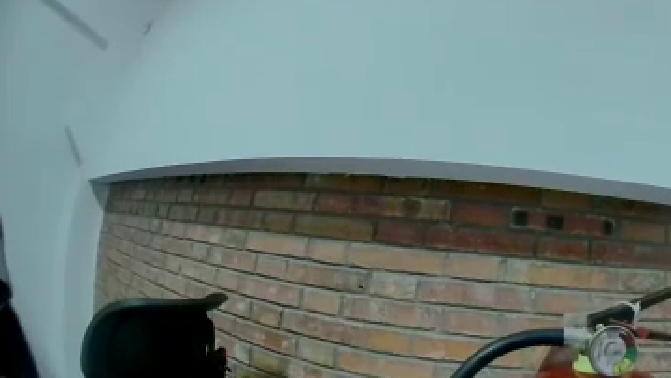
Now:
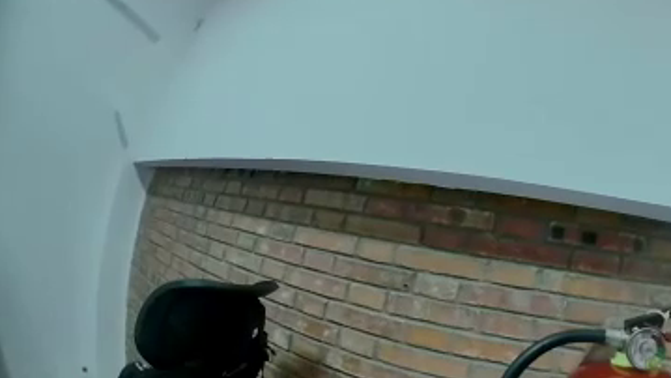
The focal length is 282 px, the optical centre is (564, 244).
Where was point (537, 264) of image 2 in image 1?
[500, 254]
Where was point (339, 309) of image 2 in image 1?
[295, 317]
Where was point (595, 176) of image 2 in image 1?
[555, 154]
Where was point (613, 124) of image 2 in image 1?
[574, 97]
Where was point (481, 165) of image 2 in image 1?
[429, 149]
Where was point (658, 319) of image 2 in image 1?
[627, 312]
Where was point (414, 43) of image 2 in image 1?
[358, 24]
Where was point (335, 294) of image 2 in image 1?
[289, 301]
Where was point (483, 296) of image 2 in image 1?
[443, 293]
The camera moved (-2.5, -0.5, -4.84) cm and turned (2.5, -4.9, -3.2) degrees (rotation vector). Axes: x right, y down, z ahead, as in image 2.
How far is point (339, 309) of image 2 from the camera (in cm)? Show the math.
Match in image 1: (295, 317)
Lens distortion: too large to triangulate
Estimated depth ~ 60.1 cm
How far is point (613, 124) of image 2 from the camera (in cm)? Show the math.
Match in image 1: (574, 97)
Lens distortion: too large to triangulate
Estimated depth ~ 55.7 cm
